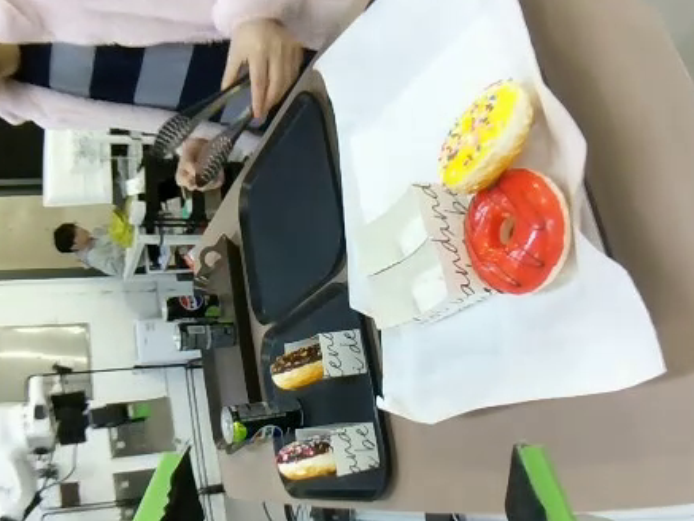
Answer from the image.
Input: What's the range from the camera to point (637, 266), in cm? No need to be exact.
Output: 35
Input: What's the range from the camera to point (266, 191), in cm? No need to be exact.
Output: 84
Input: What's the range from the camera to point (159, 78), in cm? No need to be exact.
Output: 81
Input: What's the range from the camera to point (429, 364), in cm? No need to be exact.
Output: 49
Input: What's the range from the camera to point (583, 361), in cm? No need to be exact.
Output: 35
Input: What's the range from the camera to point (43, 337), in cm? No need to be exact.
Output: 331
